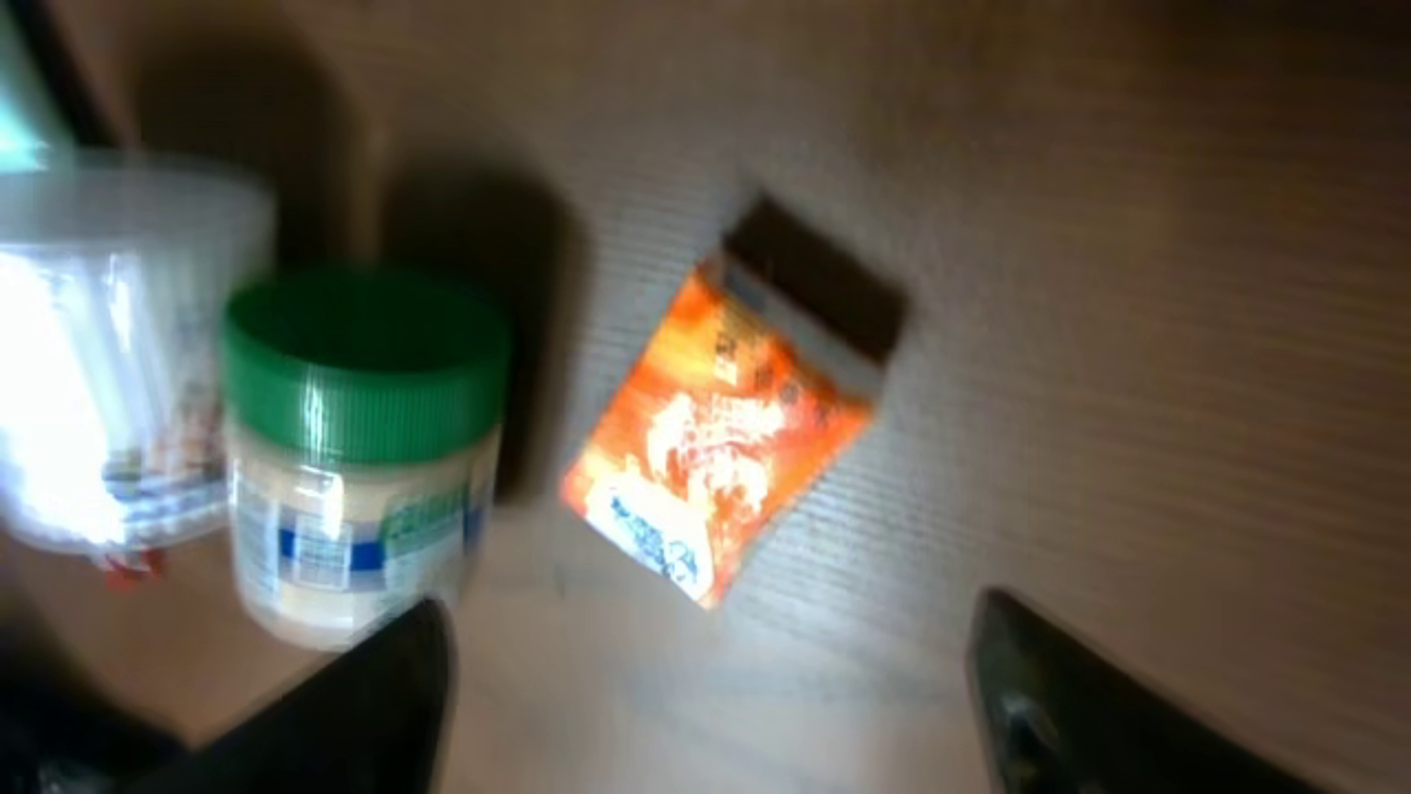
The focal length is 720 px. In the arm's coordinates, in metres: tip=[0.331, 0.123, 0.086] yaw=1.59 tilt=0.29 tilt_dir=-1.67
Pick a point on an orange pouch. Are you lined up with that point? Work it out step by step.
Orange pouch: pixel (741, 404)
Going straight down, the gripper lands at: (789, 442)
Error right in the picture ~ -0.011 m
Error up in the picture ~ 0.007 m
Picture right, in the arm's axes = (cos(yaw), sin(yaw)) = (cos(1.59), sin(1.59)) = (-0.019, 1.000)
Picture up, in the arm's axes = (-sin(yaw), cos(yaw)) = (-1.000, -0.019)
Move = error right * picture right + error up * picture up = -0.011 * (-0.019, 1.000) + 0.007 * (-1.000, -0.019) = (-0.007, -0.011) m
New position = tip + move = (0.331, 0.123) + (-0.007, -0.011) = (0.324, 0.112) m
Length of the move = sqrt((-0.007)**2 + (-0.011)**2) = 0.013 m
Lined up (within 0.02 m)? 0.013 < 0.02, so yes
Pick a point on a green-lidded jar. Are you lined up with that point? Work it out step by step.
Green-lidded jar: pixel (364, 351)
Going straight down, the gripper lands at: (789, 442)
Error right in the picture ~ -0.094 m
Error up in the picture ~ 0.016 m
Picture right, in the arm's axes = (cos(yaw), sin(yaw)) = (cos(1.59), sin(1.59)) = (-0.019, 1.000)
Picture up, in the arm's axes = (-sin(yaw), cos(yaw)) = (-1.000, -0.019)
Move = error right * picture right + error up * picture up = -0.094 * (-0.019, 1.000) + 0.016 * (-1.000, -0.019) = (-0.014, -0.094) m
New position = tip + move = (0.331, 0.123) + (-0.014, -0.094) = (0.317, 0.029) m
Length of the move = sqrt((-0.014)**2 + (-0.094)**2) = 0.095 m
Lined up (within 0.02 m)? 0.095 >= 0.02, so no
